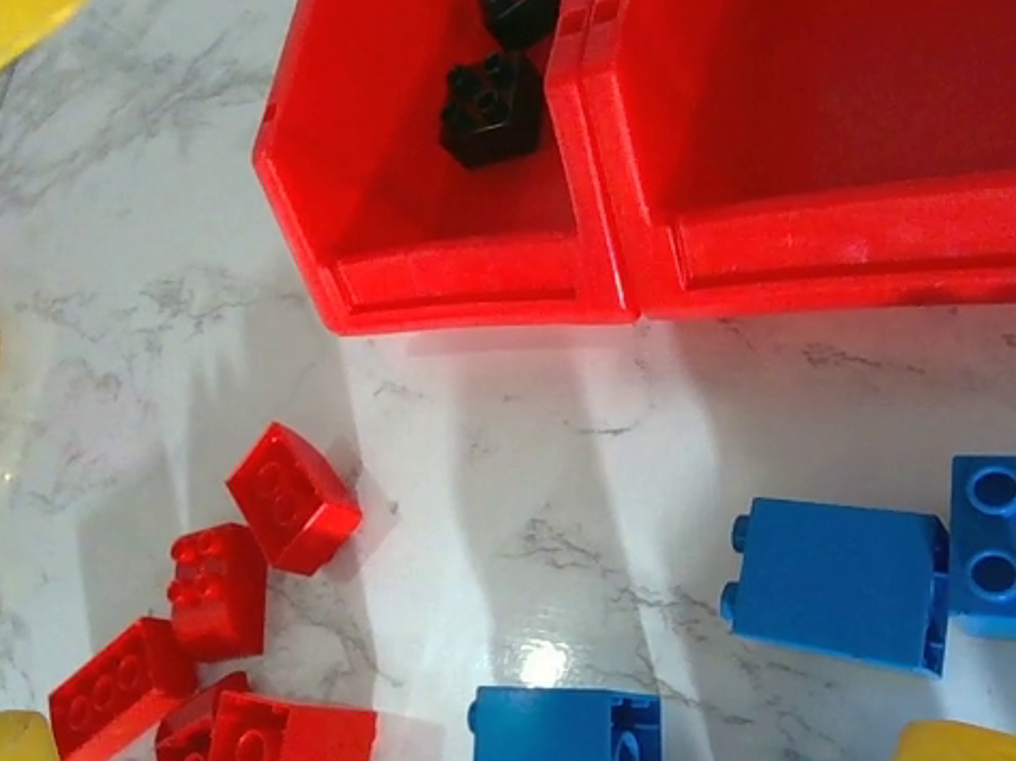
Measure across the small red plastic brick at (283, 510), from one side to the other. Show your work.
True span ~ 3.8 cm
Opposite edges: (257, 540), (328, 461)
Span in pixels = sqrt((328 - 257)**2 + (540 - 461)**2) = 106 px
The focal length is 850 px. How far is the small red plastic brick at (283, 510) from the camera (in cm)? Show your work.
Depth = focal length * true span / span in pixels = 850 * 3.8 / 106 = 30.5 cm
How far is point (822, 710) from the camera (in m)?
0.20
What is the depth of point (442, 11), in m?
0.33
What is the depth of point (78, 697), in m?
0.34
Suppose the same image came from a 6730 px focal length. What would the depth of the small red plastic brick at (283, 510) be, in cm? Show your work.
Depth = focal length * true span / span in pixels = 6730 * 3.8 / 106 = 241.3 cm
